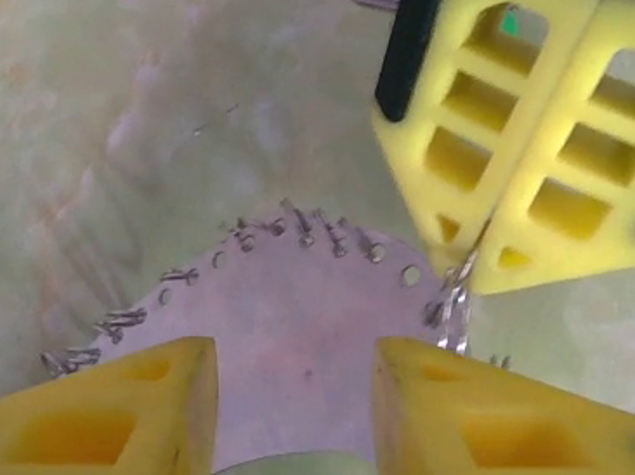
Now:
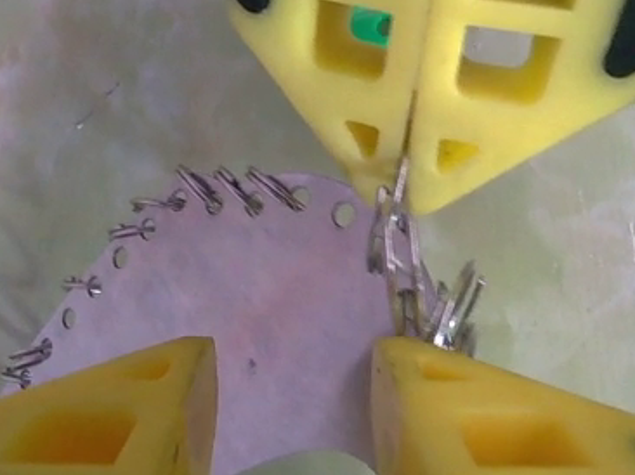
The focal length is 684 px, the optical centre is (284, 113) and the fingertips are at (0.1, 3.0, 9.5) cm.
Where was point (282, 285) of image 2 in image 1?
[348, 317]
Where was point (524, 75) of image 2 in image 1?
[581, 221]
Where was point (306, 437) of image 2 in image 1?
[336, 440]
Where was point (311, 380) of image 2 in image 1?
[352, 396]
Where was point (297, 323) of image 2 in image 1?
[353, 350]
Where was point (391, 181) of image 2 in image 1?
[460, 264]
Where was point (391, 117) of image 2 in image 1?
[472, 220]
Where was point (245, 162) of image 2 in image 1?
[336, 206]
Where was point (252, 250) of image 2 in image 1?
[329, 283]
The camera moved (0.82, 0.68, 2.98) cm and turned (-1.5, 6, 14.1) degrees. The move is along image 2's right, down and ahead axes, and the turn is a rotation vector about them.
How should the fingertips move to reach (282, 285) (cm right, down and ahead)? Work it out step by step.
Same point in image 1: (348, 317)
Lens distortion: small
Corrected for the turn = (348, 317) rotated by (1.5, -6, -14.1) degrees = (322, 284)
Parallax in x = 322 − 282 = 40 px
Pixels from centre = 322 − 284 = 38 px
Depth = (focal length × move right − pixels from centre × move ahead) ÷ parallax = (684 × 0.82 − 38 × 2.98) ÷ 40 = (560.88 − 113.24) ÷ 40 = 447.64 ÷ 40 = 11.2 cm
Right of the camera = (x − centre x) × depth ÷ focal length = (282 − 284) × 11.2 ÷ 684 = 0.0 cm
Down from the camera = (y − centre y) × depth ÷ focal length = (285 − 113) × 11.2 ÷ 684 = 2.8 cm
Offset = (right, down, depth) − fingertips = (0.0, 2.8, 11.2) − (0.1, 3.0, 9.5) = (-0.1, -0.2, 1.7) cm
Between the fingers? no
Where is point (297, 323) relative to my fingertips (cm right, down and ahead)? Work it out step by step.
Same point in image 1: (353, 350)
Lens distortion: small
Corrected for the turn = (353, 350) rotated by (1.5, -6, -14.1) degrees = (334, 313)
Parallax in x = 334 − 297 = 37 px
Pixels from centre = 334 − 284 = 50 px
Depth = (focal length × move right − pixels from centre × move ahead) ÷ parallax = (684 × 0.82 − 50 × 2.98) ÷ 37 = (560.88 − 149) ÷ 37 = 411.88 ÷ 37 = 11.1 cm
Right of the camera = (x − centre x) × depth ÷ focal length = (297 − 284) × 11.1 ÷ 684 = 0.2 cm
Down from the camera = (y − centre y) × depth ÷ focal length = (323 − 113) × 11.1 ÷ 684 = 3.4 cm
Offset = (right, down, depth) − fingertips = (0.2, 3.4, 11.1) − (0.1, 3.0, 9.5) = (0.1, 0.4, 1.6) cm
Between the fingers? maybe
